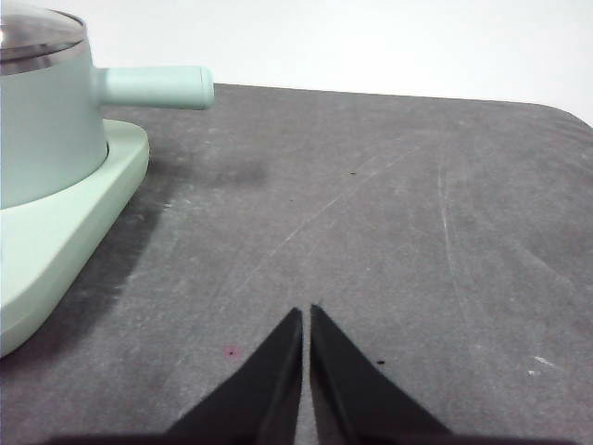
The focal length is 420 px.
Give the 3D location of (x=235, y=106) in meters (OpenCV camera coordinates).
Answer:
(-0.097, -0.165, 0.598)

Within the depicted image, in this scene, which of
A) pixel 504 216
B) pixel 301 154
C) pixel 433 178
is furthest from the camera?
pixel 301 154

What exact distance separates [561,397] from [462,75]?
0.553m

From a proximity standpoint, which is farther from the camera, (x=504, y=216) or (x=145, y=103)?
(x=504, y=216)

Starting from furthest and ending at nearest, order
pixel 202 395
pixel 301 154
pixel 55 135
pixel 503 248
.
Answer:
pixel 301 154
pixel 503 248
pixel 55 135
pixel 202 395

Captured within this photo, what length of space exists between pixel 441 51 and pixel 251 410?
68.5 cm

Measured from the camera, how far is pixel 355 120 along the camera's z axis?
0.578 meters

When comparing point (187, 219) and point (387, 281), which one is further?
point (187, 219)

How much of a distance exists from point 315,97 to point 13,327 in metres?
0.535

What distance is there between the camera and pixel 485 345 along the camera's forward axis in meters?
0.264

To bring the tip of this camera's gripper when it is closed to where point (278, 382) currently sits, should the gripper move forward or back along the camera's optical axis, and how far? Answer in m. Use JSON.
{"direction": "back", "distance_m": 0.042}

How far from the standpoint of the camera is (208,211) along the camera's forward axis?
1.211 feet

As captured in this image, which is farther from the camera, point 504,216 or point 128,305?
point 504,216

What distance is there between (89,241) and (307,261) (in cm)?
15.0

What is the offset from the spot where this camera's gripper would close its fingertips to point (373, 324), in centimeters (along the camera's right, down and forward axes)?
(4.5, 3.8, 15.0)

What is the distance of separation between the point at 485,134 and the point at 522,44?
19.3 centimetres

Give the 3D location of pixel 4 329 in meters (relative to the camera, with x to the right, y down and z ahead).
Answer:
(-0.143, 0.052, 0.199)

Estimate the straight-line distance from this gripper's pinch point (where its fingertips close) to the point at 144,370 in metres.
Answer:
0.152

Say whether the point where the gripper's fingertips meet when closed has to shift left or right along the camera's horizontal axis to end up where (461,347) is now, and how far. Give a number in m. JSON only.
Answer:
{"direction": "right", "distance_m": 0.098}

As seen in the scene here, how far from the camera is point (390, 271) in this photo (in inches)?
12.51

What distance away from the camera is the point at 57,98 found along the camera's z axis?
25.9cm

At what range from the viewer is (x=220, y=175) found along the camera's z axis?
42.6 centimetres

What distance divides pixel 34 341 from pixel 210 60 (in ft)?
1.743

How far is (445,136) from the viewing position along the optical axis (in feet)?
1.809

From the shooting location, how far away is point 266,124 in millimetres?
548

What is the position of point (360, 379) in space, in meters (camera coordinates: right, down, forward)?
(0.011, 0.031, 0.081)

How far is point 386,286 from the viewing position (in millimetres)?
303
